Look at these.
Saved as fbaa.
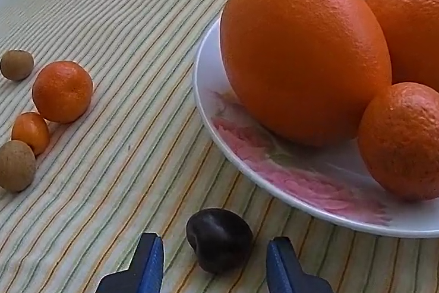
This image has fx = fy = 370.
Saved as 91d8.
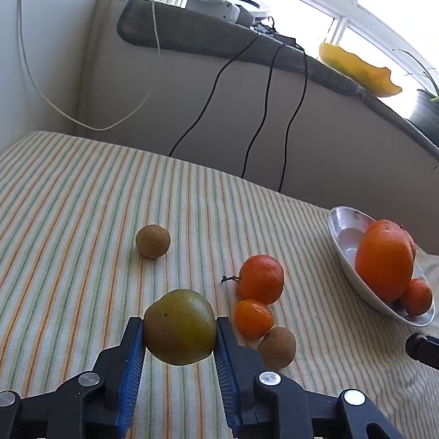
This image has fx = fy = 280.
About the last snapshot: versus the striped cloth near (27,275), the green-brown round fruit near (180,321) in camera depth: closer
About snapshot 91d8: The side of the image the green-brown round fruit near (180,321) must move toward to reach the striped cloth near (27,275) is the left.
